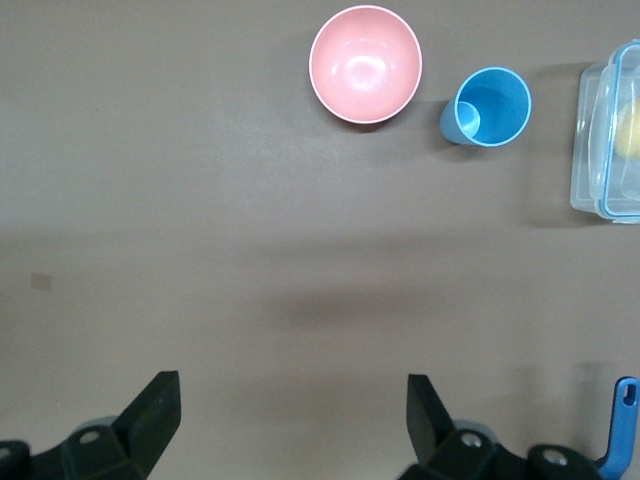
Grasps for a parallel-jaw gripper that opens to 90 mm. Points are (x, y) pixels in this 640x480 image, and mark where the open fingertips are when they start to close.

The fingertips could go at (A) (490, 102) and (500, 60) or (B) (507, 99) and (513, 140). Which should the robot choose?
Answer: A

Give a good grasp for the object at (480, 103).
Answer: [[466, 152], [469, 72]]

